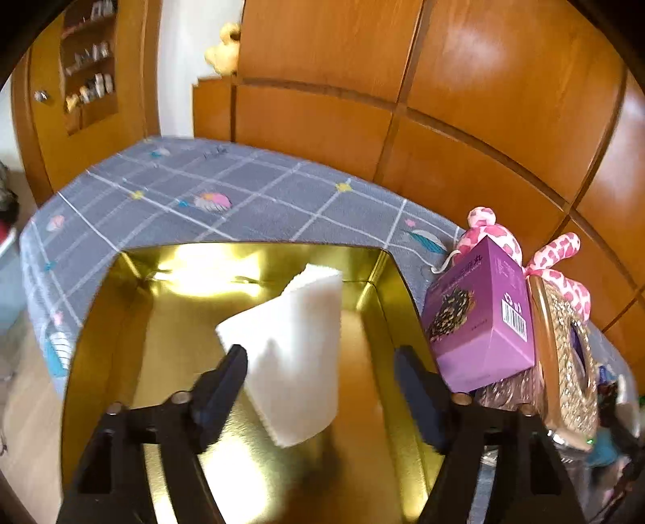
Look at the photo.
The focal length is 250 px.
Looking at the spot at pixel 207,265 and the spot at pixel 402,166, what sits nearer the lens is the spot at pixel 207,265.
The direct distance between the spot at pixel 398,100 and the spot at pixel 142,135 works out to 179.0 cm.
The range from the camera to the spot at pixel 420,250 is 32.4 cm.
